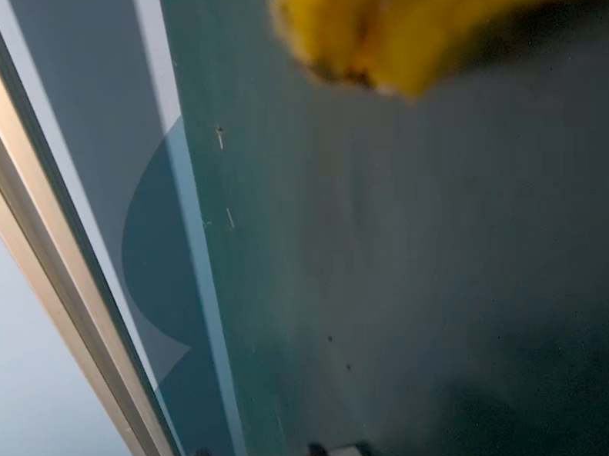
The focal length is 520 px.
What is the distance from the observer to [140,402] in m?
0.379

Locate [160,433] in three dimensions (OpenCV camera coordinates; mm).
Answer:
(-123, 160, 430)

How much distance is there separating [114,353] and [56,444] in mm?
231

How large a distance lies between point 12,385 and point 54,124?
227 millimetres

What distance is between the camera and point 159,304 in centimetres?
42.6

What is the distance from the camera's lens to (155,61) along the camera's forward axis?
0.290 metres

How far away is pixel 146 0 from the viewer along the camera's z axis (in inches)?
10.47

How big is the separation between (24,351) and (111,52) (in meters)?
0.234

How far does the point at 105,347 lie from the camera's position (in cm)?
31.7

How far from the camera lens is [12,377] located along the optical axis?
0.391 m

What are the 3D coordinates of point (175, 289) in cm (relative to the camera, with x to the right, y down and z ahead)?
(-10.9, 4.7, 42.4)

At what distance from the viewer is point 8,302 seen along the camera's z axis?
0.342 m

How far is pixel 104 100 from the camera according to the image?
29.1cm

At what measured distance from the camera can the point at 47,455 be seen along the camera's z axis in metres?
0.485

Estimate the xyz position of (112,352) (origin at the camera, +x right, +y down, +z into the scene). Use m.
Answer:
(-0.124, 0.074, 0.322)
